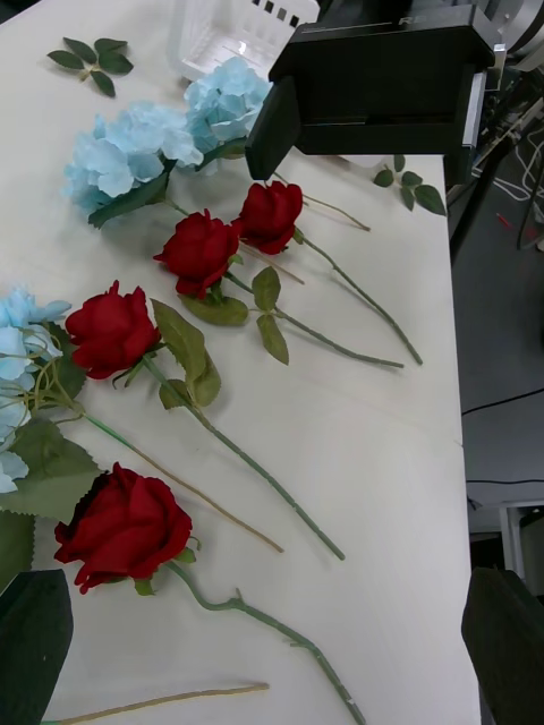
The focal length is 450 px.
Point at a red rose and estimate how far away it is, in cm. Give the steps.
Position in the image: (121, 522)
Edges: (83, 560), (169, 489)
Span in pixels = sqrt((169 - 83)**2 + (560 - 489)**2) = 112 px
Physical span ~ 7.0 cm
Distance = focal length * physical span / span in pixels = 450 * 7.0 / 112 = 28.1 cm
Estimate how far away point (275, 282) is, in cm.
46.4
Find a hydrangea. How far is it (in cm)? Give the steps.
Position in the image: (133, 150)
Edges: (67, 176), (186, 123)
Span in pixels = sqrt((186 - 67)**2 + (176 - 123)**2) = 130 px
Physical span ~ 13.4 cm
Distance = focal length * physical span / span in pixels = 450 * 13.4 / 130 = 46.4 cm
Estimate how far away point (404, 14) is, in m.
0.218
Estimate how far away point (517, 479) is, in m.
1.594
